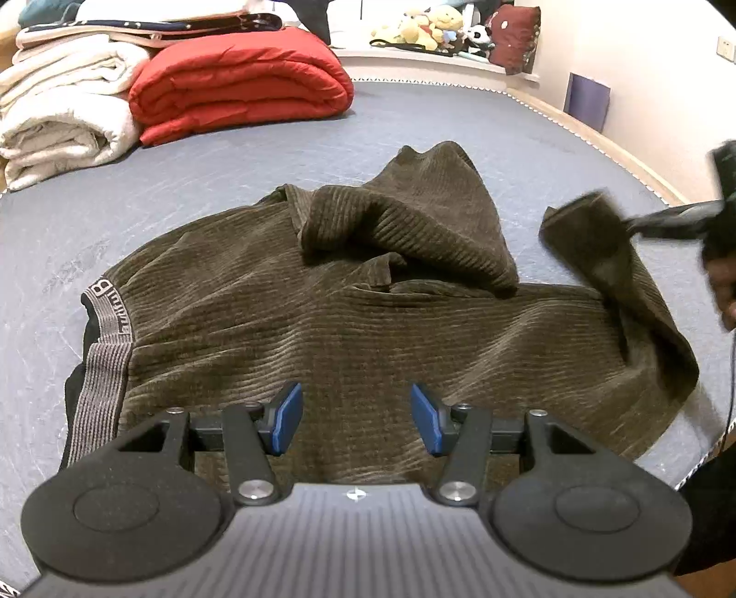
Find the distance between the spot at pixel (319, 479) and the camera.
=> Approximately 8.6 inches.
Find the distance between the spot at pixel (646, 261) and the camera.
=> Approximately 17.7 inches.
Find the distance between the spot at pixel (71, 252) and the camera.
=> Approximately 16.3 inches.
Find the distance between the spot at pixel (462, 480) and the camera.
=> Approximately 2.5 inches.
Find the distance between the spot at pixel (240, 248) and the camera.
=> Approximately 15.4 inches.
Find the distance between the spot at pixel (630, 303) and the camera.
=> Approximately 11.7 inches.
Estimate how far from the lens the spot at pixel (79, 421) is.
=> It's 7.8 inches away.
